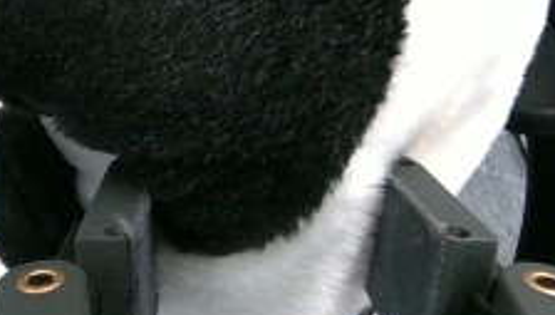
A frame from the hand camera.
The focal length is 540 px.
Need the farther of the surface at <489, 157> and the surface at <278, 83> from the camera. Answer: the surface at <489, 157>
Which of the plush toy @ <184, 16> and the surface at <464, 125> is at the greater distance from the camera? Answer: the surface at <464, 125>
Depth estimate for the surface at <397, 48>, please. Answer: 0.105m
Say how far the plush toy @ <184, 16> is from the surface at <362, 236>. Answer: 0.051m
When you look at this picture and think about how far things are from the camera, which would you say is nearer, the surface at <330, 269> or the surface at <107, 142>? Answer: the surface at <107, 142>
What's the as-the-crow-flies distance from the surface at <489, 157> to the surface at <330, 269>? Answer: 1.336m
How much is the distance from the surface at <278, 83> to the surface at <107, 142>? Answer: 0.033m
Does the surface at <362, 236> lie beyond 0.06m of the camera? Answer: yes
